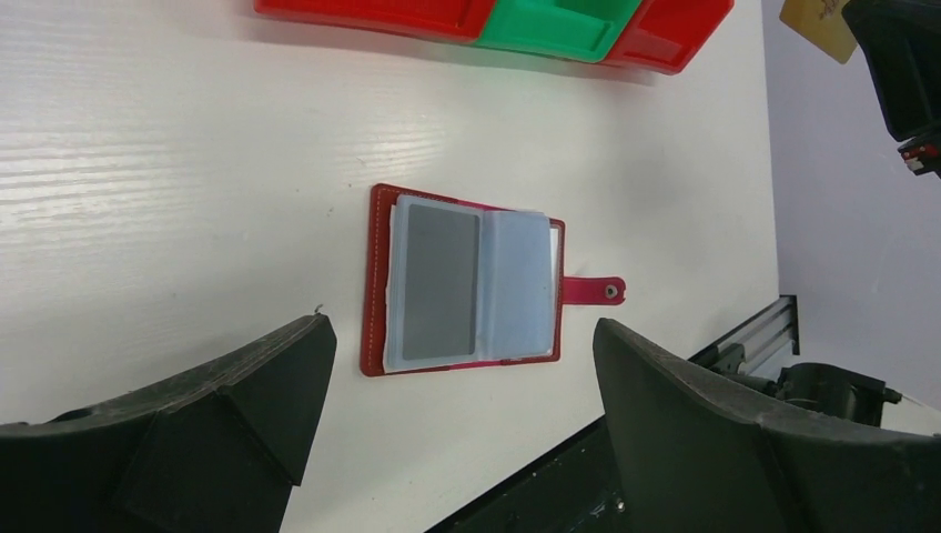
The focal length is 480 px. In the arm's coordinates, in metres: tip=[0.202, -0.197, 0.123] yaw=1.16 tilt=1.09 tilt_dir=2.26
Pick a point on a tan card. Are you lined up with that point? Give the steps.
Tan card: pixel (831, 28)
Spot straight below the gripper: (314, 308)
Error right in the image ≈ 0.245 m
Error up in the image ≈ 0.163 m
Image right, in the arm's axes = (cos(yaw), sin(yaw)) = (cos(1.16), sin(1.16)) = (0.399, 0.917)
Image up, in the arm's axes = (-sin(yaw), cos(yaw)) = (-0.917, 0.399)
Move = error right · image right + error up · image up = 0.245 · (0.399, 0.917) + 0.163 · (-0.917, 0.399) = (-0.052, 0.290) m
Target = tip + move = (0.202, -0.197) + (-0.052, 0.290) = (0.150, 0.093) m
Length of the move = √((-0.052)² + 0.290²) = 0.295 m
Lined up (within 0.02 m)? 0.295 ≥ 0.02, so no
